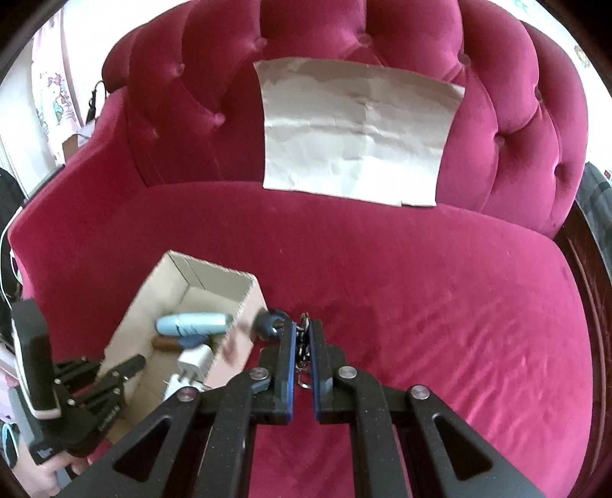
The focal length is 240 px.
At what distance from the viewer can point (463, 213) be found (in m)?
0.339

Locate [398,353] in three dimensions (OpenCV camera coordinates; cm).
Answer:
(10.1, 9.2, 22.2)

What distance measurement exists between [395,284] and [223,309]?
20.7 centimetres

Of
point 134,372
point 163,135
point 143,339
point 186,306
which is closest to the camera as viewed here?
point 134,372

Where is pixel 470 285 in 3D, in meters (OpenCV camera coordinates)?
(0.225, 0.026, 0.256)

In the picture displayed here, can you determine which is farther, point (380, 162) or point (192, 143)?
point (192, 143)

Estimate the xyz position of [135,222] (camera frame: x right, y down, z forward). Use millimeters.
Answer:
(-344, -90, 393)

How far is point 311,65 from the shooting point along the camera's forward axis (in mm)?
236

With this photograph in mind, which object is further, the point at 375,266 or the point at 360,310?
the point at 375,266

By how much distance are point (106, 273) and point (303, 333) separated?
401 mm

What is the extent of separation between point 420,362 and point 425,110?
33.8 centimetres

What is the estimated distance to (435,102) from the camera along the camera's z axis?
0.778 ft

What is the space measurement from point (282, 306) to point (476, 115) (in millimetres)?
424

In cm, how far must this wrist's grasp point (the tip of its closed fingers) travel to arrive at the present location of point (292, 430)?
13.3

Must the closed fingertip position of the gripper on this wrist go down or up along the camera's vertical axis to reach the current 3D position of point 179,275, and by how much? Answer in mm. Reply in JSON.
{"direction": "up", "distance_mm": 25}

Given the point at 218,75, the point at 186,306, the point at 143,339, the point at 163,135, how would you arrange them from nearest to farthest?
1. the point at 143,339
2. the point at 186,306
3. the point at 218,75
4. the point at 163,135

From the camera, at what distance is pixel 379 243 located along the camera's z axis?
0.309 meters

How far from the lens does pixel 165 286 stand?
0.783 feet

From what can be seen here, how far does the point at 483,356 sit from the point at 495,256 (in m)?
0.170

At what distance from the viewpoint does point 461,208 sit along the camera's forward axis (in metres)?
0.358

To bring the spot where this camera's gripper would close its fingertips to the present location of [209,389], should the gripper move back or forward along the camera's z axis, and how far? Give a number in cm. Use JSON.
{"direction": "forward", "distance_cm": 2.8}

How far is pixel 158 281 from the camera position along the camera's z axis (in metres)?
0.227

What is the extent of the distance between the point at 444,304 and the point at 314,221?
0.214m

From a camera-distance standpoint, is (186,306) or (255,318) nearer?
(255,318)

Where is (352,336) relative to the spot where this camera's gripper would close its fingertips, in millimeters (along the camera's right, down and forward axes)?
(52, 38, 109)

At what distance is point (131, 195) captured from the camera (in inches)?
18.89

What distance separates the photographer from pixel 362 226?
33.1 centimetres
